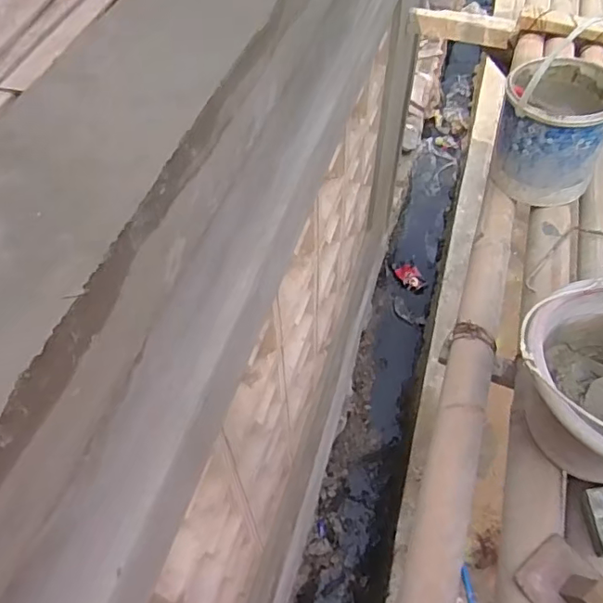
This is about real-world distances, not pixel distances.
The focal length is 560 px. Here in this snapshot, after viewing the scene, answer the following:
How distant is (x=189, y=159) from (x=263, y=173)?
8.50 inches

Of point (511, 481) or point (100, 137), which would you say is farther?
point (511, 481)

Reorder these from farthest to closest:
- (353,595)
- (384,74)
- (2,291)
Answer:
(353,595), (384,74), (2,291)

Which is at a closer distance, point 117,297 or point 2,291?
point 2,291

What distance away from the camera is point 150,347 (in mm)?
439

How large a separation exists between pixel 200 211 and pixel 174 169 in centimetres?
6.5

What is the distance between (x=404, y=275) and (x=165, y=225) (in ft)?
8.585

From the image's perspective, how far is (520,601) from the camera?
607 millimetres

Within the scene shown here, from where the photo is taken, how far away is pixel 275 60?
49.3 cm

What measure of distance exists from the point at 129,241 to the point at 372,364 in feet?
7.787

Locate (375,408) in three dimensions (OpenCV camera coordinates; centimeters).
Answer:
(33.8, 48.5, 253.7)

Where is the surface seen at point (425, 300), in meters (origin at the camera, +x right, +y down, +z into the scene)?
(0.632, -0.008, 2.799)

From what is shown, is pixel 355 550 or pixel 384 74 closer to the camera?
pixel 384 74

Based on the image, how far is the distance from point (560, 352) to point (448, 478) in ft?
0.712

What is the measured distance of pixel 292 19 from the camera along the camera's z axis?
507mm

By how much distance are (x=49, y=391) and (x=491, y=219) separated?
0.807 metres

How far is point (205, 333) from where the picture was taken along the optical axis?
533mm

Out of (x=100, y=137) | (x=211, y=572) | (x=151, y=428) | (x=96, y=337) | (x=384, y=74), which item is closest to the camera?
(x=96, y=337)

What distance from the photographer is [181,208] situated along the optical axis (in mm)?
386

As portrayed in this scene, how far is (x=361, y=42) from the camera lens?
852 millimetres

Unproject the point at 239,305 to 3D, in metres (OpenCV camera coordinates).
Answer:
(-0.064, 0.004, 0.594)

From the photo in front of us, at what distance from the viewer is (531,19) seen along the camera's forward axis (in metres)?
1.217

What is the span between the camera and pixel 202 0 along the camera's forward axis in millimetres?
452
